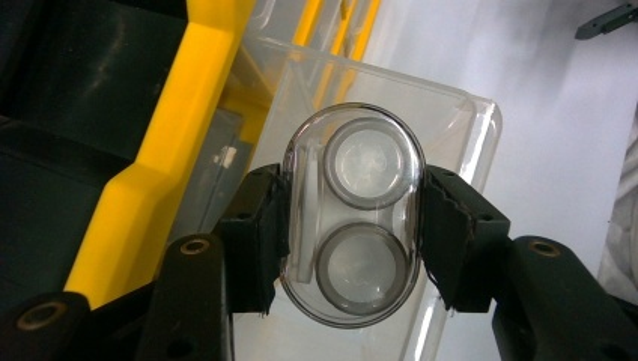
* **lens-to-surface at (315, 32) distance:** 214 millimeters.
* **the surface at (202, 14) z distance from camera:** 105 millimeters.
* **the surface at (127, 160) depth:** 105 millimeters.
